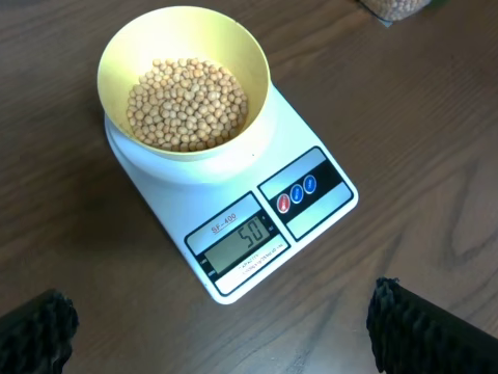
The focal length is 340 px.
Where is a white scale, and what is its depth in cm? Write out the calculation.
Location: (243, 213)
Edges: (158, 219), (297, 114)
Size in pixels = √((297 − 158)² + (219 − 114)²) = 174 px
Actual size ≈ 15.1 cm
Depth = focal length × actual size / size in pixels = 340 × 15.1 / 174 = 29.5 cm
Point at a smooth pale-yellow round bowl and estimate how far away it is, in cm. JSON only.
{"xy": [175, 32], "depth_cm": 26.4}
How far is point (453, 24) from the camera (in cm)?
38.0
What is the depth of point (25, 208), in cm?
27.8
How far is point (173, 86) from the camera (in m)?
0.27
